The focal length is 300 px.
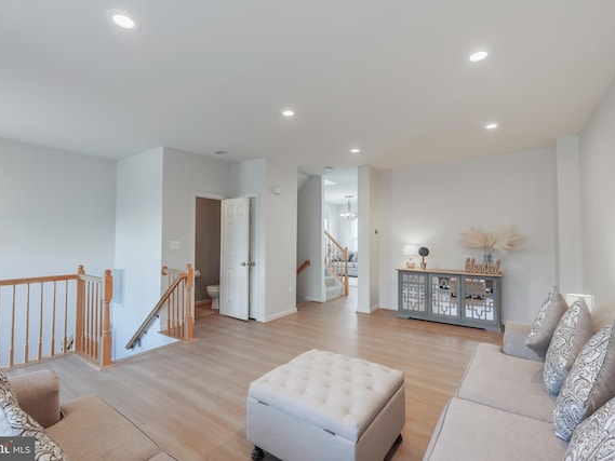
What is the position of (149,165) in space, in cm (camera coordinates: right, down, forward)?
(-247, -101, 463)

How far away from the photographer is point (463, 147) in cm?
436

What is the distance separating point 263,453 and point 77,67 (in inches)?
122

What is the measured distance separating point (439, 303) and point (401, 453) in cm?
326

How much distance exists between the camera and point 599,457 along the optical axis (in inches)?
31.8

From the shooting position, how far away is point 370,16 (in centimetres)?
177

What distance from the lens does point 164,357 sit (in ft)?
10.9

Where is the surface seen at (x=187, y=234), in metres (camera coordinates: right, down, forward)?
(-1.90, 0.07, 4.71)

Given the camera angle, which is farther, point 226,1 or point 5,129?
point 5,129

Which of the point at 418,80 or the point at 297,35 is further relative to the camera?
the point at 418,80

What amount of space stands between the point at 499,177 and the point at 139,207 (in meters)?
5.79

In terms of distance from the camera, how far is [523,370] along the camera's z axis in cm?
192

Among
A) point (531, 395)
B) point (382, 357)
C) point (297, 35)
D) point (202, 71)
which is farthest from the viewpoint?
point (382, 357)

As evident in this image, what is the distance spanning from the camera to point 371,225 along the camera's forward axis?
5446 mm

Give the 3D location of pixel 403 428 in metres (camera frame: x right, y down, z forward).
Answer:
(0.68, 1.40, 2.11)

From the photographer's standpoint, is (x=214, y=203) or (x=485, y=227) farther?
(x=214, y=203)

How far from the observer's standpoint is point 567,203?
380 centimetres

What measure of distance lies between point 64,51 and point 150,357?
2.97 metres

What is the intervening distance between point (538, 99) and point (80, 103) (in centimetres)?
445

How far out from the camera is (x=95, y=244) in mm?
5037

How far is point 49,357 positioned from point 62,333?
170cm

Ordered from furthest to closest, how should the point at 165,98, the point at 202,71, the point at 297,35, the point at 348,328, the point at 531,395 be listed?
the point at 348,328 > the point at 165,98 > the point at 202,71 > the point at 297,35 > the point at 531,395

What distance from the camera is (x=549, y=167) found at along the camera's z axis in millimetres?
4435
